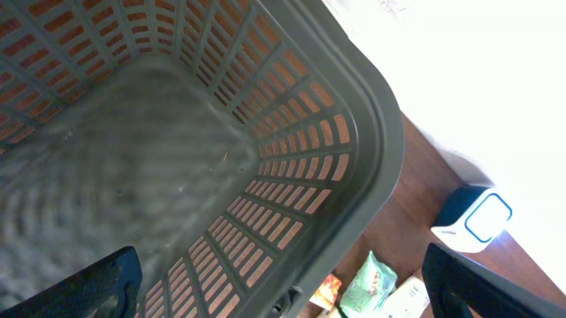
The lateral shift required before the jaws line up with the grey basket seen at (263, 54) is 1.8cm left.
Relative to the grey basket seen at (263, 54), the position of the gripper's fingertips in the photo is lower.
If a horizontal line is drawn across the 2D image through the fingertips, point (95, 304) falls below it.
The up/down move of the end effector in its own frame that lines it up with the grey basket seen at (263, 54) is 4.4cm up.
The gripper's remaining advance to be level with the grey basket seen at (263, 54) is 20.8cm.
